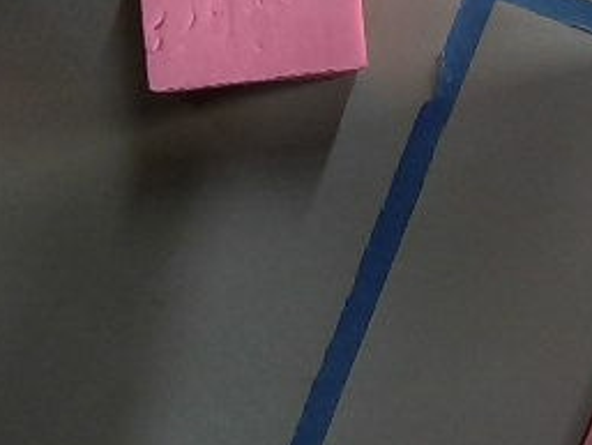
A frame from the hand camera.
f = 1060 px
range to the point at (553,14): 34.5 cm
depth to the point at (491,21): 34.6 cm
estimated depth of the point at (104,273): 35.6 cm
